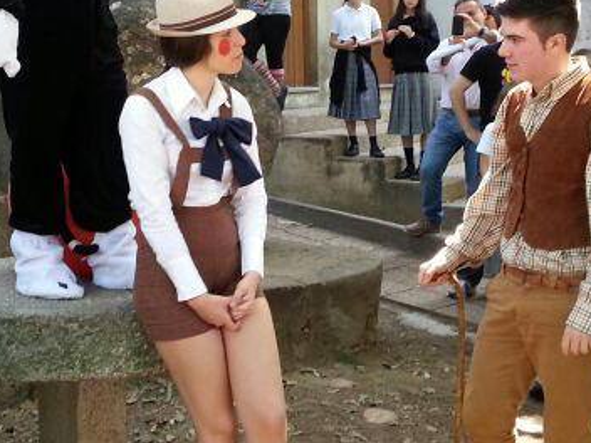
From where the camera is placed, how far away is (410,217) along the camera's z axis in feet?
28.5

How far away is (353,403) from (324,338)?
56cm

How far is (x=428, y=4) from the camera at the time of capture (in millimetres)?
13977

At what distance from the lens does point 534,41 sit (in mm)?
3311

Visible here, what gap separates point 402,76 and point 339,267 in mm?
3571

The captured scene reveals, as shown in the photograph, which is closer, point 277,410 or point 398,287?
point 277,410

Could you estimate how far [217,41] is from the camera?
319 cm

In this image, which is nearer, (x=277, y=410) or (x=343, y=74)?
(x=277, y=410)

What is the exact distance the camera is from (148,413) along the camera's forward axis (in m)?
5.08

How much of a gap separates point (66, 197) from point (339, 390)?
2300 millimetres

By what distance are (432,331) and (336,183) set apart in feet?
9.39

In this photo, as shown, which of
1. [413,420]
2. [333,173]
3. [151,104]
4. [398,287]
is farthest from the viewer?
[333,173]

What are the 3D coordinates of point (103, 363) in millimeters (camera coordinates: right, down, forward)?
(-529, 390, 3244)

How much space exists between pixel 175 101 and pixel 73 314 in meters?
0.65

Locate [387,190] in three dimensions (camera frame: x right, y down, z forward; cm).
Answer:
(68, -23, 887)

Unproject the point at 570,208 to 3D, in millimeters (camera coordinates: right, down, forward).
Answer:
(762, -36, 3322)

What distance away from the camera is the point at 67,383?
12.7 ft

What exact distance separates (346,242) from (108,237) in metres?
4.96

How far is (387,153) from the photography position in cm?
983

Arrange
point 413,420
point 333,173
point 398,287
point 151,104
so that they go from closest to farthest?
point 151,104
point 413,420
point 398,287
point 333,173

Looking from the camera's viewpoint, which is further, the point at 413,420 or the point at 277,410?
the point at 413,420

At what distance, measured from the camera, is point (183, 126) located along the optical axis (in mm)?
3159

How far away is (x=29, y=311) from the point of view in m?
3.24
